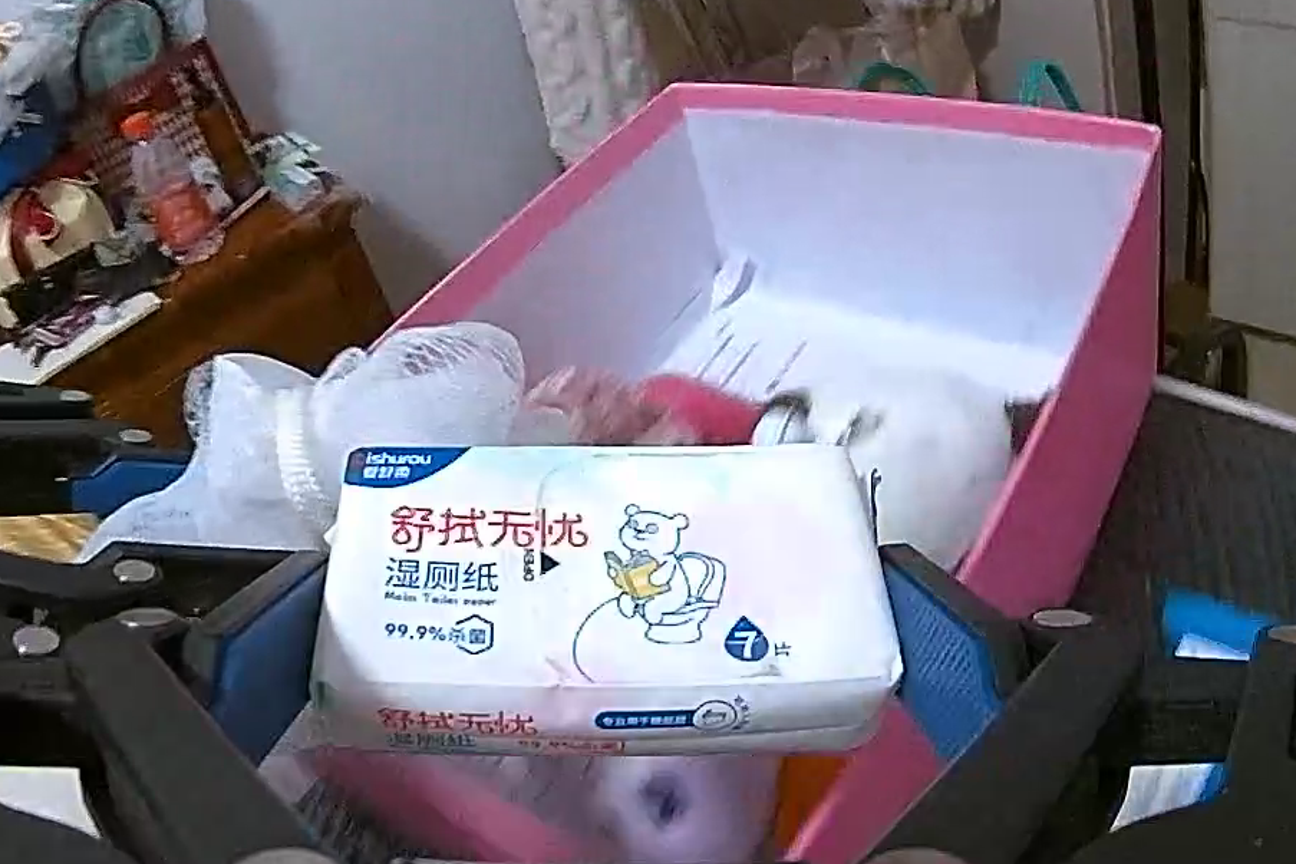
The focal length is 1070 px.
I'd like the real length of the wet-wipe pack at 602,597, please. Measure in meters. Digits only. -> 0.072
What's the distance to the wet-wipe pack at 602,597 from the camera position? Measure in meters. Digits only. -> 0.131
